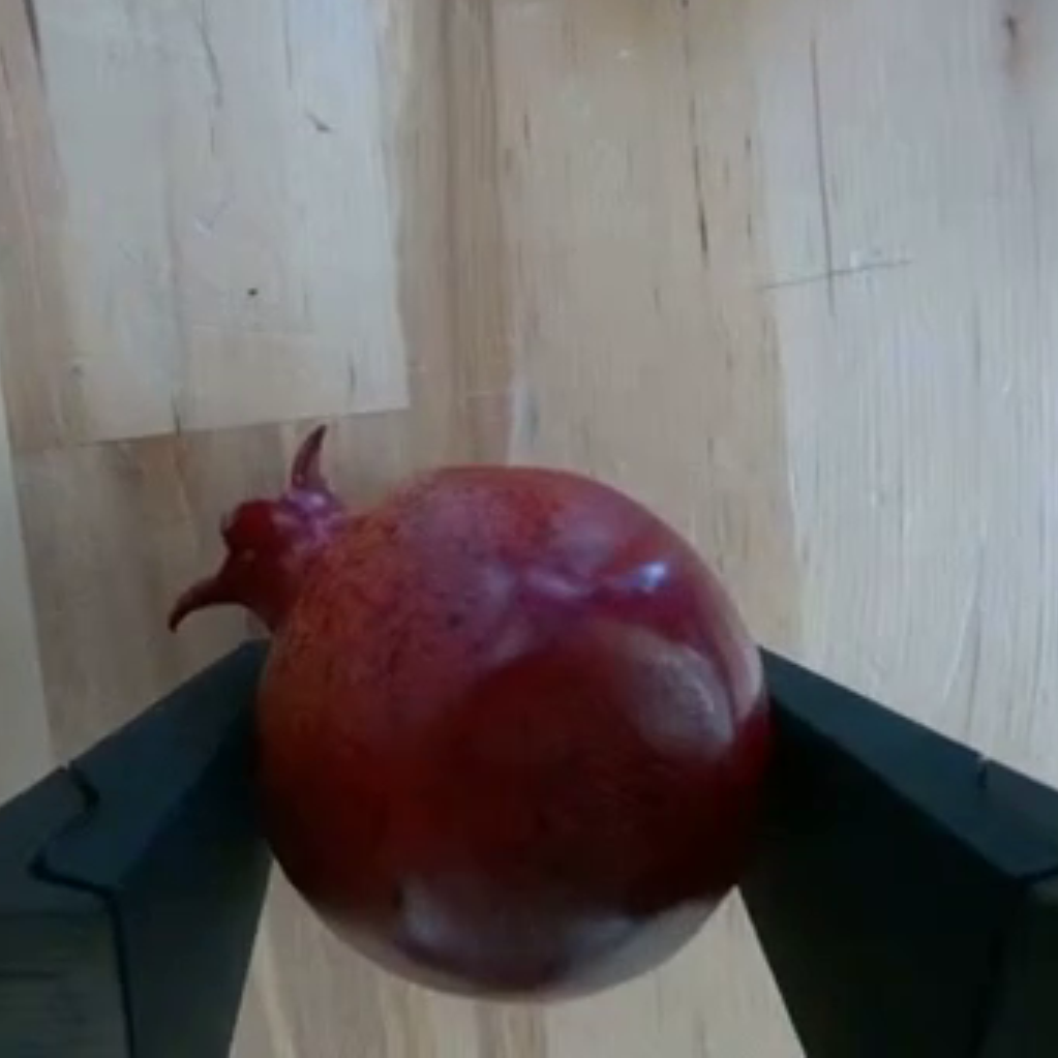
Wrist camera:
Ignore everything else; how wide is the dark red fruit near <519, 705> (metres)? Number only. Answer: 0.058
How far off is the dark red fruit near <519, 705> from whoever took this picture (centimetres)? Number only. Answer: 8.1
